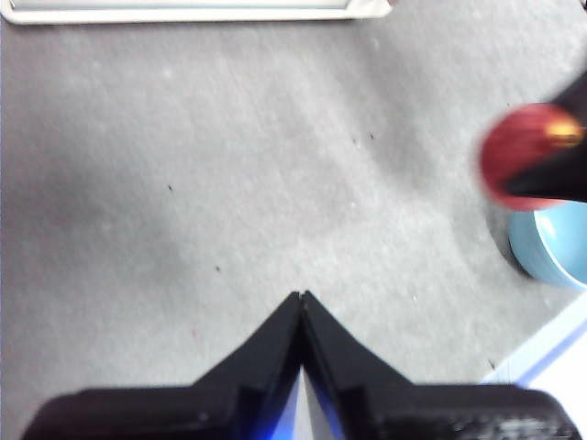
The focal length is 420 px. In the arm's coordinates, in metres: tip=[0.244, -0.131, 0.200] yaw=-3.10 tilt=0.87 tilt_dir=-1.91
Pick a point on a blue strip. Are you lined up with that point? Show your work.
Blue strip: pixel (553, 355)
Where the gripper would land if lowered vertically: (190, 373)
Offset right in the picture ~ 0.371 m
Offset up in the picture ~ 0.027 m
Picture right, in the arm's axes = (cos(yaw), sin(yaw)) = (cos(-3.10), sin(-3.10)) = (-0.999, -0.042)
Picture up, in the arm's axes = (-sin(yaw), cos(yaw)) = (0.042, -0.999)
Move = offset right * picture right + offset up * picture up = 0.371 * (-0.999, -0.042) + 0.027 * (0.042, -0.999) = (-0.369, -0.043) m
New position = tip + move = (0.244, -0.131) + (-0.369, -0.043) = (-0.125, -0.174) m
Length of the move = sqrt((-0.369)**2 + (-0.043)**2) = 0.371 m
Lined up (within 0.02 m)? 0.371 >= 0.02, so no
